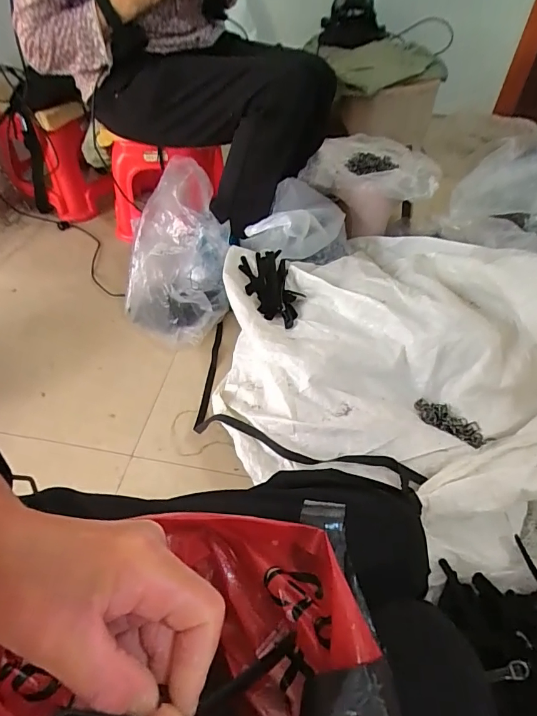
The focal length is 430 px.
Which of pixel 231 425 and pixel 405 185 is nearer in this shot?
pixel 231 425

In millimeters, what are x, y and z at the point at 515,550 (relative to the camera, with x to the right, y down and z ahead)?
(321, 250, 556)

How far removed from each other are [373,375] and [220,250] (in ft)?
1.419

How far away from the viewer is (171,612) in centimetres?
17.0

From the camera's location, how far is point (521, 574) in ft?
1.799

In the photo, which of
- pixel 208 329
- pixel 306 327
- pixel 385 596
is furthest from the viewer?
pixel 208 329

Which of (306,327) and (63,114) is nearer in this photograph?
(306,327)

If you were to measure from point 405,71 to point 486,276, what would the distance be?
1.047 metres

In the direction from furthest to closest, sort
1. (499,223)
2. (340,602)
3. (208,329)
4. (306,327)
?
(499,223), (208,329), (306,327), (340,602)

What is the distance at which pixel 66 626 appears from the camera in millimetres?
154

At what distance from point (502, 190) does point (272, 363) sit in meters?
0.806

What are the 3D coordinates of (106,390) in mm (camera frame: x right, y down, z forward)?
(-328, 66, 863)

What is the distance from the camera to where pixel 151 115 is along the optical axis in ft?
3.104

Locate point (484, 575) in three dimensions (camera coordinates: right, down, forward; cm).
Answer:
(27.9, 28.0, 55.1)

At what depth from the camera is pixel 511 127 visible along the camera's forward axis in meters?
1.381

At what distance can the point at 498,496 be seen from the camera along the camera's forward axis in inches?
21.03

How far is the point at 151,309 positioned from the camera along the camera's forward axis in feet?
2.941

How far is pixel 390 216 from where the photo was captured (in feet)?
3.779

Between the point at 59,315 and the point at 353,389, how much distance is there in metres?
0.744

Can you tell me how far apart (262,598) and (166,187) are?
0.897 metres

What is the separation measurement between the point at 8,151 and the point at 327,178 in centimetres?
88.0

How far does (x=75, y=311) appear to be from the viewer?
3.388ft
